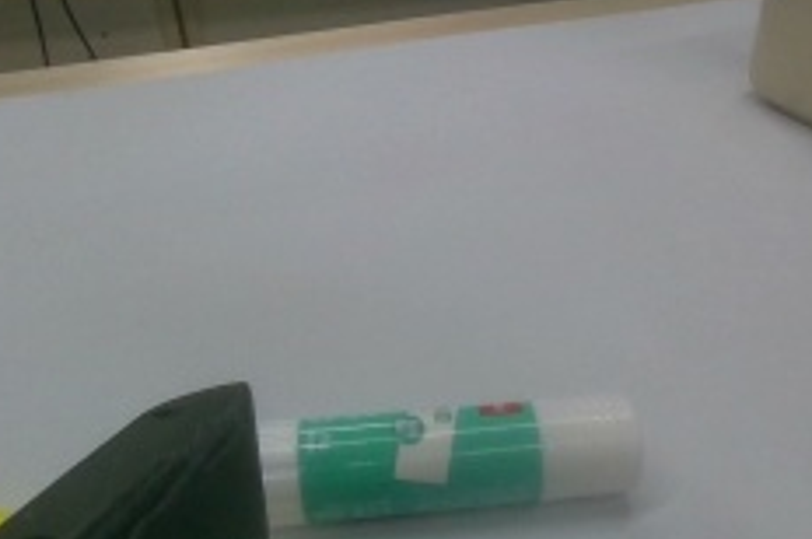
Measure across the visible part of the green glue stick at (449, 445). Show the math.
Actual size ≈ 2.5 cm
Endpoints: (446, 406), (455, 510)
Size in the image = √((455 - 446)² + (510 - 406)²) = 104 px
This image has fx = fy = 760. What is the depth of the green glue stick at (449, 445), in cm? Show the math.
Depth = focal length × actual size / size in the image = 760 × 2.5 / 104 = 18.3 cm
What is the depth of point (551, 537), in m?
0.192
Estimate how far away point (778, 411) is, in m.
0.231
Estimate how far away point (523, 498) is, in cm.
18.7
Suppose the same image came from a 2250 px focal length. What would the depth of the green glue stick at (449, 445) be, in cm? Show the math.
Depth = focal length × actual size / size in the image = 2250 × 2.5 / 104 = 54.1 cm
